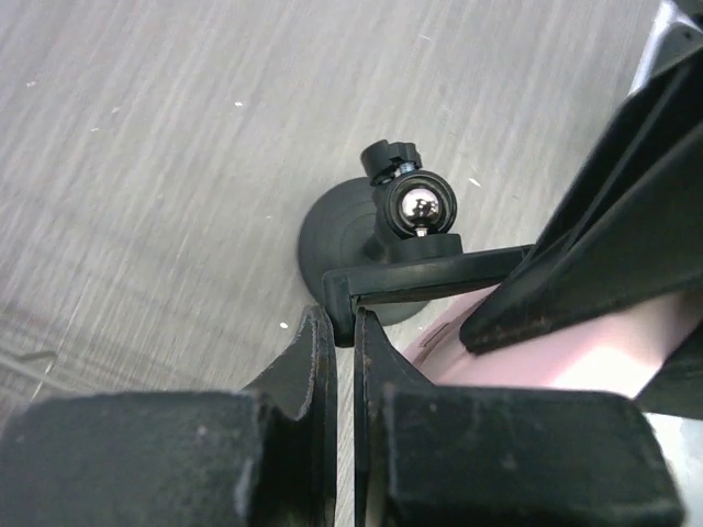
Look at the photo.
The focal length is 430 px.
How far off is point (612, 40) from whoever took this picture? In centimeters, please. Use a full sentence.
In this image, the depth of point (612, 40) is roughly 36.6 cm.

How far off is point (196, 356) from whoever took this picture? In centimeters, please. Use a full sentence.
In this image, the depth of point (196, 356) is roughly 31.1 cm.

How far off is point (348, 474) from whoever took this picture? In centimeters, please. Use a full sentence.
In this image, the depth of point (348, 474) is roughly 31.4 cm.

